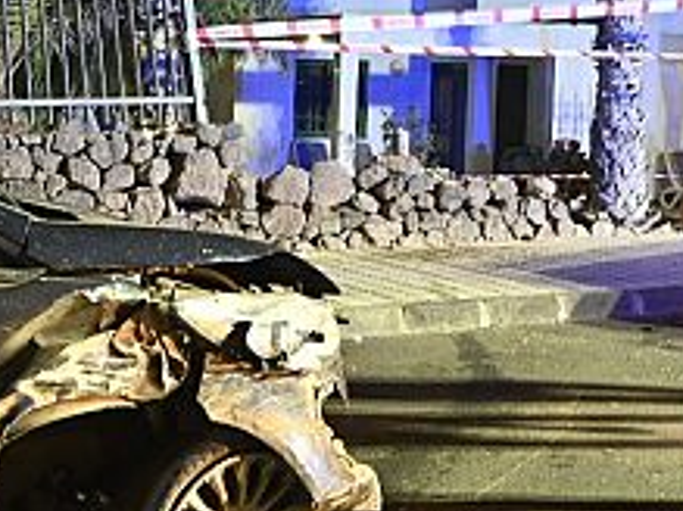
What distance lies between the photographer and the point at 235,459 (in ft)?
13.7

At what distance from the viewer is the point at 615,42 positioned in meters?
12.1

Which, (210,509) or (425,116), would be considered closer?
(210,509)

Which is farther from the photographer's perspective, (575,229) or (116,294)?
(575,229)

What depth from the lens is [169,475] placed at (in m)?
4.06

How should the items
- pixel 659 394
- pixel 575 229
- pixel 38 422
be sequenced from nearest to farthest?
pixel 38 422 < pixel 659 394 < pixel 575 229

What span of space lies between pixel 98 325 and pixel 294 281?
717 mm

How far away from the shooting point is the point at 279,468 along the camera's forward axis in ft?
14.0

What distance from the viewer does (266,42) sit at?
10778 millimetres

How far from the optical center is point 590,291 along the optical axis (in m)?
9.41

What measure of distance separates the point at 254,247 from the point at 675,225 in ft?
28.0

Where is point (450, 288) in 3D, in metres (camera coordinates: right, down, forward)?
(0.64, 0.19, 9.25)

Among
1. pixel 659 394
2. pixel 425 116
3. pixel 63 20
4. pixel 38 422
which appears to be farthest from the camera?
pixel 425 116

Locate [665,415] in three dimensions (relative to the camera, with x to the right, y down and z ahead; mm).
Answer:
(1397, 686, 6848)

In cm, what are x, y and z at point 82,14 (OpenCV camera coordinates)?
(-173, -161, 1007)

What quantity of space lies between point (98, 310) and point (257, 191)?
665 cm

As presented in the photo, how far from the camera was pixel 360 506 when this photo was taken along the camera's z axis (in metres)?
4.46

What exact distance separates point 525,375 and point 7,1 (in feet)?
14.3

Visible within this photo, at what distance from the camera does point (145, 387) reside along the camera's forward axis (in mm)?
4009

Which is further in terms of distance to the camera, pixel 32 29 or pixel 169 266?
pixel 32 29

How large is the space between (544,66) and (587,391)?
67.8ft

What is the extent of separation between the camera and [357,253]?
1073 centimetres

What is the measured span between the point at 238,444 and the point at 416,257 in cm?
659
